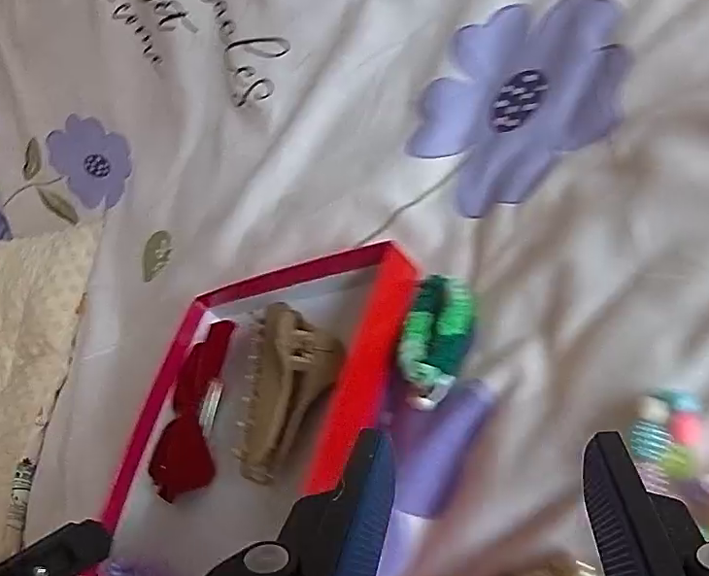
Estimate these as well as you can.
Q: Checking: how far is the spot at (458,280) from my camera right now (cm)?
A: 32.4 centimeters
Q: Checking: how far is the spot at (557,399) from my camera right now (cm)?
A: 22.5 centimeters
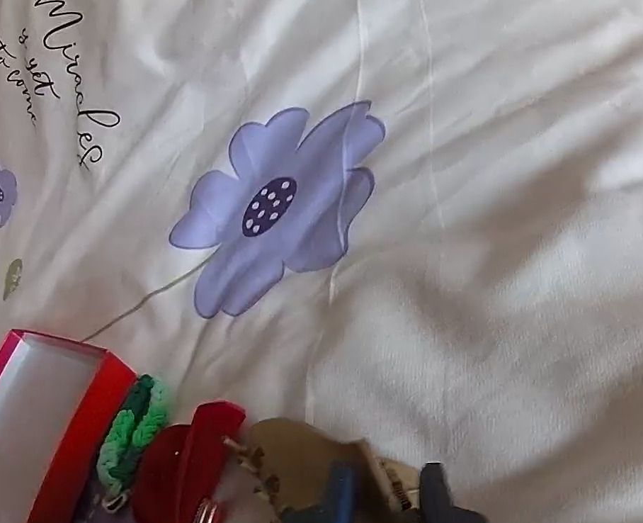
Q: Checking: how far is the spot at (367,397) from my camera right now (cm)?
A: 15.9 centimeters
Q: Checking: how far is the spot at (350,439) from my camera right now (cm)?
A: 15.2 centimeters
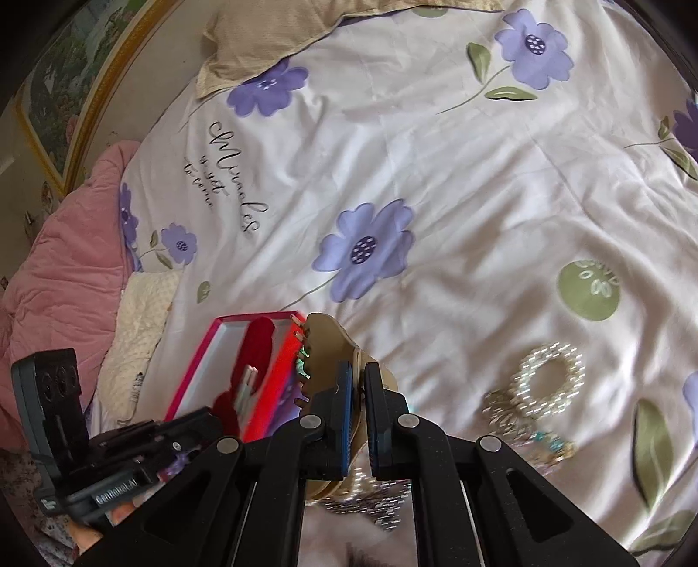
Q: Checking: how far is the spot at (239,89) from my camera right now (cm)?
A: 35.2 centimeters
Q: Checking: how far is the spot at (573,262) from my camera right now (cm)?
A: 18.6 centimeters
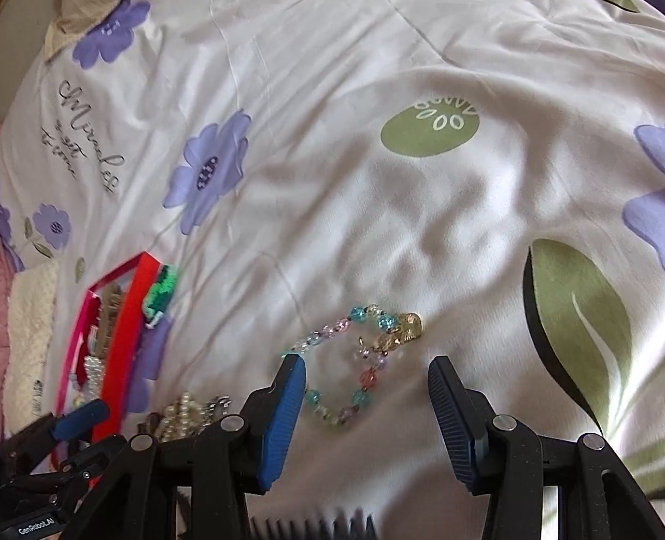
Q: Checking: how far is the spot at (572,384) from my camera right now (cm)?
A: 8.0 centimeters
Q: Checking: how far is the spot at (616,227) from my camera right now (cm)?
A: 10.3 centimeters
